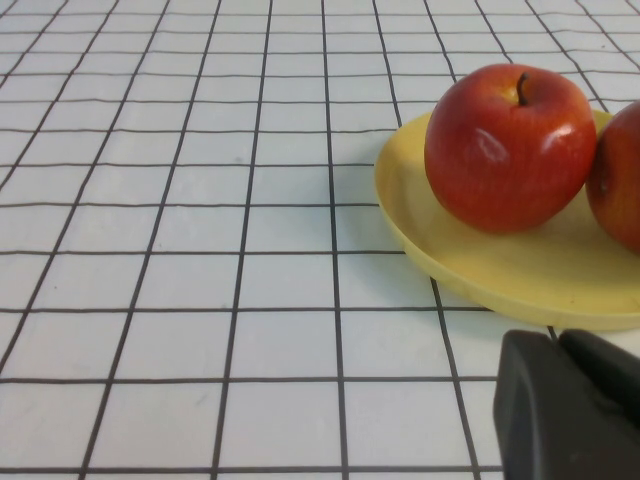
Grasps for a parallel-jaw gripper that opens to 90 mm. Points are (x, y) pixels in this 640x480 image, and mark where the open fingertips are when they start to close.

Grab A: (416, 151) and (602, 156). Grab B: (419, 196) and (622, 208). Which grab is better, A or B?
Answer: A

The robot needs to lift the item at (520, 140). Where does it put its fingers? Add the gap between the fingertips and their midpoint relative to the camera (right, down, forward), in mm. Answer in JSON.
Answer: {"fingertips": [[413, 133], [604, 166]], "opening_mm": 90, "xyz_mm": [91, -48, 294]}

